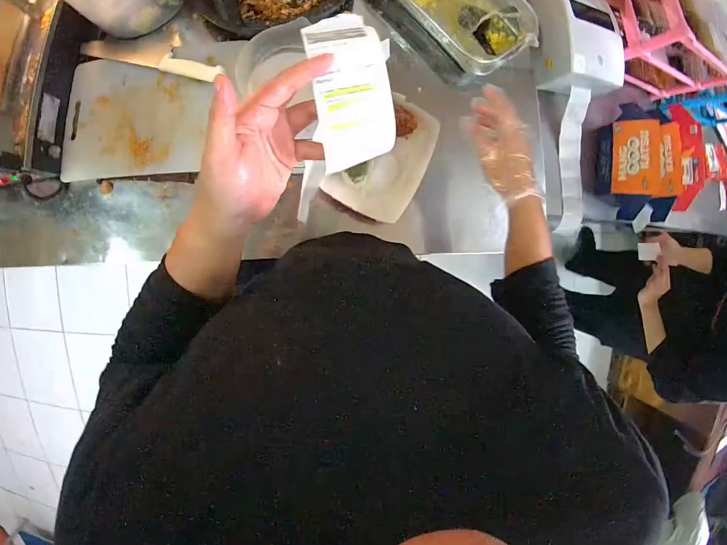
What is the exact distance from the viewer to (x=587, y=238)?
1553 mm

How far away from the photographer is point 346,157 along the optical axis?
0.885 ft

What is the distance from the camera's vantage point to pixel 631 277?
49.77 inches

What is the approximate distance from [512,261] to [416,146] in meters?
0.231

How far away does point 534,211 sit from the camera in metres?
0.404

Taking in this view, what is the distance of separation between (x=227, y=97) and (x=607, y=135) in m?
0.869

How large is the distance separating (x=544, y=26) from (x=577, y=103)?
0.584 ft

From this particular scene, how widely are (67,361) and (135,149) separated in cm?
144.7

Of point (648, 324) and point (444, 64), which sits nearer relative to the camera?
point (444, 64)

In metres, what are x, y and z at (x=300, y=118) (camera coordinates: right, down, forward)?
(-0.051, -0.126, 0.284)

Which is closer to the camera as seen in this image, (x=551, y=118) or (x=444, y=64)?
(x=444, y=64)

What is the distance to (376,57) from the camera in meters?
0.244

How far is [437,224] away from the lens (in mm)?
798

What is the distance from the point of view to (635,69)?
0.674 meters

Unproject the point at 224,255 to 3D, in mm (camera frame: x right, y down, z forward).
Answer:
(-106, -13, 271)

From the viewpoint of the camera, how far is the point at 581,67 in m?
0.565

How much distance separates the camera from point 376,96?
0.827 feet

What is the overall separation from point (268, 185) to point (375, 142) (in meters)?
0.087

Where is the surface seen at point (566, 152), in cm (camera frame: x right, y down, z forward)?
(45.0, -26.0, 71.0)

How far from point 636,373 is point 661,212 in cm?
118.1
